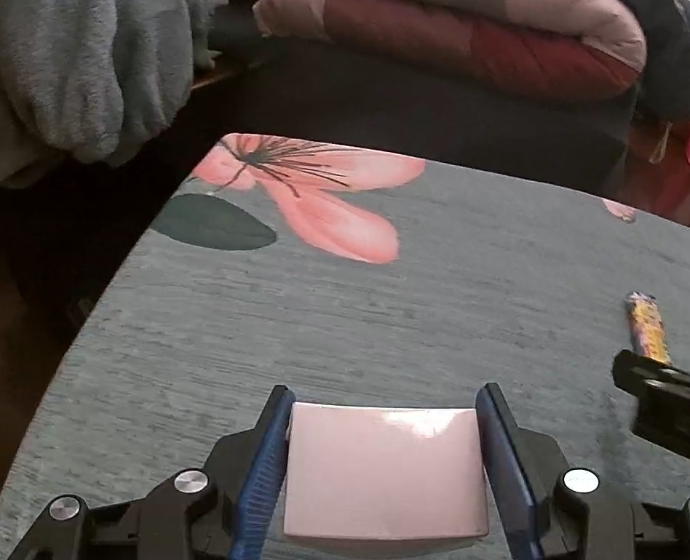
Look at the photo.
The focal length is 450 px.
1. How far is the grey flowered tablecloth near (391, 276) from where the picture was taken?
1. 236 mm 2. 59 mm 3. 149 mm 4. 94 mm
1
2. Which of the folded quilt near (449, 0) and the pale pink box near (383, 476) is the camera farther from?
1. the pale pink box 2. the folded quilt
2
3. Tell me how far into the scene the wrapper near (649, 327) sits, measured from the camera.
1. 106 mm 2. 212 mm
2
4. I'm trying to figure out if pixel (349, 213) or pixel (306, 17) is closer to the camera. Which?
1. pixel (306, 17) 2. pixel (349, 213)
2
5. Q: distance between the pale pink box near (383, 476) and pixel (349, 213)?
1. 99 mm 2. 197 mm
2
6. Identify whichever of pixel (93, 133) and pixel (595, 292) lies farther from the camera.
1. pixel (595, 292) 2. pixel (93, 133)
2
